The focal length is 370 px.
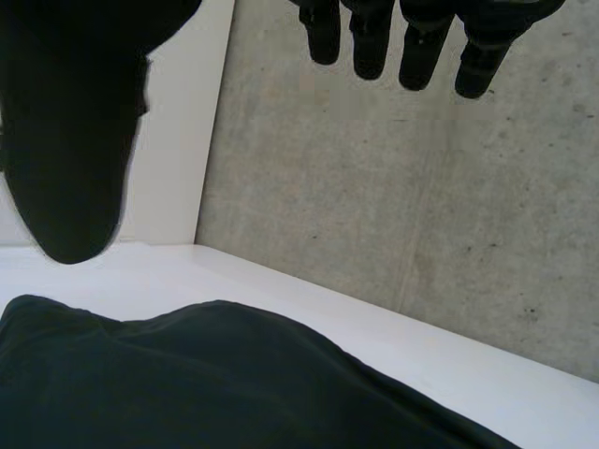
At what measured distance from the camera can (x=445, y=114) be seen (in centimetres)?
66.9

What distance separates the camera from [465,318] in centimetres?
64.3

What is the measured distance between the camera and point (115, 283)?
1.840ft

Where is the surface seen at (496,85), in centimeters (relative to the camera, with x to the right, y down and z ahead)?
(34.1, -23.2, 62.3)

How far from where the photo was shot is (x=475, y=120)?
0.641m

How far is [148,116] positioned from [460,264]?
721 mm

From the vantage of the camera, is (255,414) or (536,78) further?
(536,78)

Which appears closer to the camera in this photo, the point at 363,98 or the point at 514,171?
the point at 514,171

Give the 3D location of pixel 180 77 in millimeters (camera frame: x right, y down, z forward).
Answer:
(-275, -343, 870)

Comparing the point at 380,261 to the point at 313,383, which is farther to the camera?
the point at 380,261

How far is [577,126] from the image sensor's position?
562mm

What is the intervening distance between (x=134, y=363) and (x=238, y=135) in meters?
0.751

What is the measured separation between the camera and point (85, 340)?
0.275 m

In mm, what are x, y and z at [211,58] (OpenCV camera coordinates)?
(-216, -412, 927)

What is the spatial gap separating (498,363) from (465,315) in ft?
0.362

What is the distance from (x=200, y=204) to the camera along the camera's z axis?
3.292ft

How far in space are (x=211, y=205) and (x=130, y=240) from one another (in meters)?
0.227

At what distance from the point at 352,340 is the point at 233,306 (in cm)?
20.2

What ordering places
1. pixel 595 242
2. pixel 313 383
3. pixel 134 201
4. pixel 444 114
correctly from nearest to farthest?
pixel 313 383
pixel 595 242
pixel 444 114
pixel 134 201

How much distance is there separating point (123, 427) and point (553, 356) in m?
0.626

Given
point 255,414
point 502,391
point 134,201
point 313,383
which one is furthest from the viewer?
point 134,201

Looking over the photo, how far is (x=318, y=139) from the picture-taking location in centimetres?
81.2

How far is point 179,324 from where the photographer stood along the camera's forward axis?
13.61 inches
